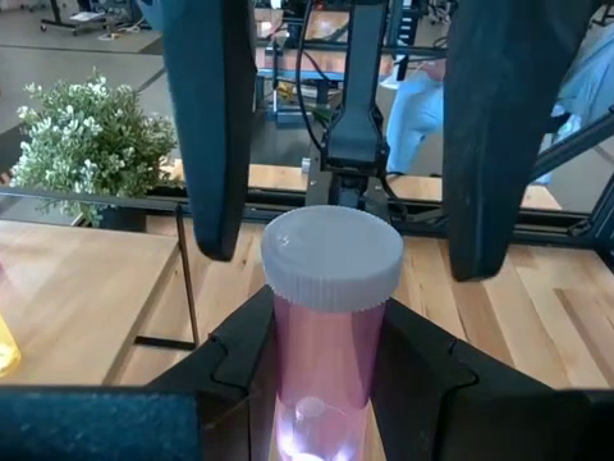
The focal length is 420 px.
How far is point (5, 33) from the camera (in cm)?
447.3
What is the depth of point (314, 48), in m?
1.481
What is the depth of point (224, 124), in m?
0.079
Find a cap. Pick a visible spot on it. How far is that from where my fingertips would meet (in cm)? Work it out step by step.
Where the fingertips would meet: pixel (326, 306), depth ≈ 11.0 cm
Cap: pixel (331, 247), depth ≈ 8.1 cm
Ahead = object depth − fingertip depth = 8.1 − 11.0 = -2.9 cm
Right of the fingertips ≈ -0.2 cm
Down from the fingertips ≈ -1.6 cm
Distance = √(ahead² + right² + down²) = √((-2.9)² + (-0.2)² + (-1.6)²) = 3.3 cm
